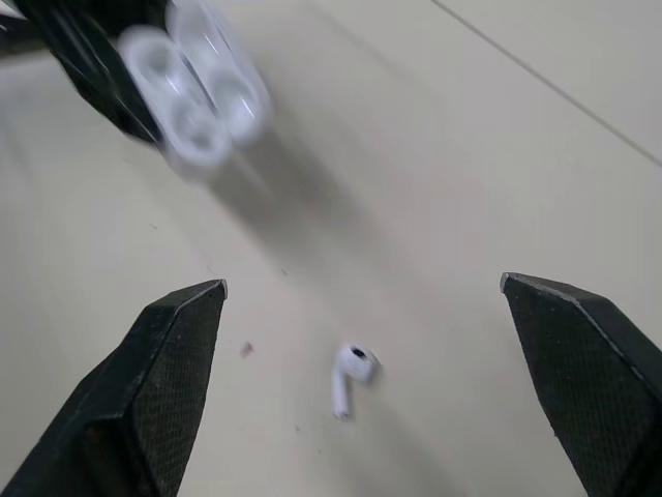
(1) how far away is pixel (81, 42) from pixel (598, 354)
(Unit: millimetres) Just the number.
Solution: 154
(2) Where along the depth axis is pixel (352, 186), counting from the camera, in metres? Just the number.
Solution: 0.213
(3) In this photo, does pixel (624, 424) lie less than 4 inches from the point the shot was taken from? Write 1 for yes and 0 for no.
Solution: 1
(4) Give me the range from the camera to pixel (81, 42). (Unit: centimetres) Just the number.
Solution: 11.9
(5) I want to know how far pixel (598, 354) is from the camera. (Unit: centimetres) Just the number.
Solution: 6.6
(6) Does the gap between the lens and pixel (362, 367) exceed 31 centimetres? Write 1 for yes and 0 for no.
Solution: 0
